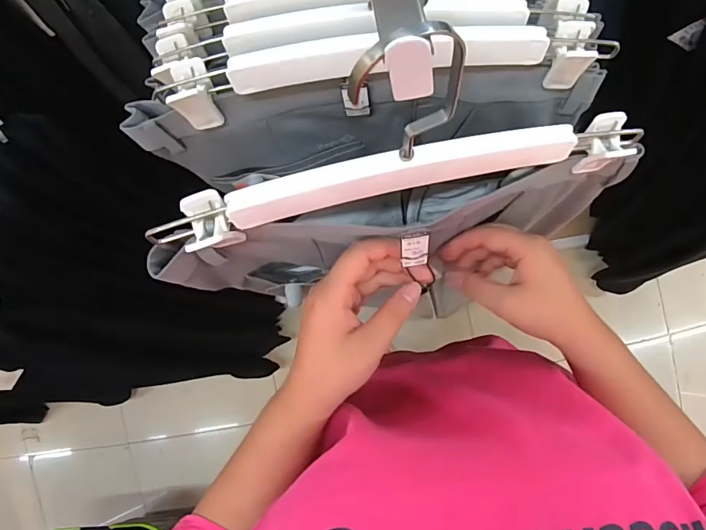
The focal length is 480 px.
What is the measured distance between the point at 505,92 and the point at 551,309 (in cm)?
16.3

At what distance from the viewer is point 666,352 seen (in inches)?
49.35

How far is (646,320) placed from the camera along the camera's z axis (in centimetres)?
130.1

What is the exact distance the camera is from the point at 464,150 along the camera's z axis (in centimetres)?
24.6

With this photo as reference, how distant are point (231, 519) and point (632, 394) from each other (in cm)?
31.9

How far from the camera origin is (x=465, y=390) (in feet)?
1.081

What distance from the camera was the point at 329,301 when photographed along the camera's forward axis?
1.016 feet

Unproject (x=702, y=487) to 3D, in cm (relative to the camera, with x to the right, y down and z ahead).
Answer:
(25.8, 16.5, 26.2)

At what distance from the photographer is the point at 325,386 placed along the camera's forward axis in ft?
1.017

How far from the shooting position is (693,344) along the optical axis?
49.02 inches

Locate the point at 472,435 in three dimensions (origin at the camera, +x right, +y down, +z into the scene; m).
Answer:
(0.068, 0.099, 0.261)

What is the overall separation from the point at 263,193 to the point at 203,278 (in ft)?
0.382

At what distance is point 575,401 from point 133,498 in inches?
66.54

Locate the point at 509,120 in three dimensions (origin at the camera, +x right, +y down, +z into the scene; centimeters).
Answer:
(11.7, -11.5, 34.9)

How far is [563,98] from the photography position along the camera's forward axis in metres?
0.328

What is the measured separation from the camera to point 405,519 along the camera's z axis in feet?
0.667
